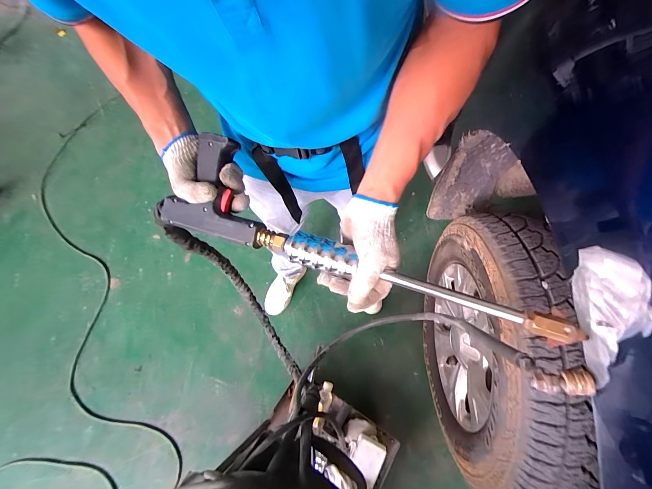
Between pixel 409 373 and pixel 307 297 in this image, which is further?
pixel 307 297

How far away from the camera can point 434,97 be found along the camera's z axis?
0.326 m

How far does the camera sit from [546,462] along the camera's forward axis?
470 mm

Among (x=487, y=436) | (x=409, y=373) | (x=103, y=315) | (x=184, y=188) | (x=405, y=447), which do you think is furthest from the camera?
(x=103, y=315)

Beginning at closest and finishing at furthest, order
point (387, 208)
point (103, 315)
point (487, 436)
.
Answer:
point (387, 208) < point (487, 436) < point (103, 315)

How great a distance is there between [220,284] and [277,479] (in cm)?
97.5

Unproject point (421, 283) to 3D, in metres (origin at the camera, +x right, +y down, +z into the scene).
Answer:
(0.120, 0.049, 0.360)

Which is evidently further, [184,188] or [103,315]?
[103,315]

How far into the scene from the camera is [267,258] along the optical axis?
1.398 m

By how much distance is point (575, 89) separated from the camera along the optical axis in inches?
21.90

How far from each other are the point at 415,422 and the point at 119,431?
41.77 inches

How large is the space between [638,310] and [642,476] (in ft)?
0.475

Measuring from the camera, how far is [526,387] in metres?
0.483

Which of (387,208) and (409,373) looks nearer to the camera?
(387,208)

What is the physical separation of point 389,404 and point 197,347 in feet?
2.622

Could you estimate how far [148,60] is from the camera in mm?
388

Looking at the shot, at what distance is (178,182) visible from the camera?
0.415 m

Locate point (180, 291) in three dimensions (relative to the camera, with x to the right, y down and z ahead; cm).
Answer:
(-67.6, 21.8, 133.5)

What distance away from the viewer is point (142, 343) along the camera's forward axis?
1.190 metres

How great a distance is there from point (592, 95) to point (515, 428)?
61.6 cm

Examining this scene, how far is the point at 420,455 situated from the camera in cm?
98.4

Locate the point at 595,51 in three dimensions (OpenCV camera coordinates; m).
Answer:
(0.525, -0.376, 0.561)

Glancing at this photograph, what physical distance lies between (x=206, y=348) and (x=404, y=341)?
0.818 meters
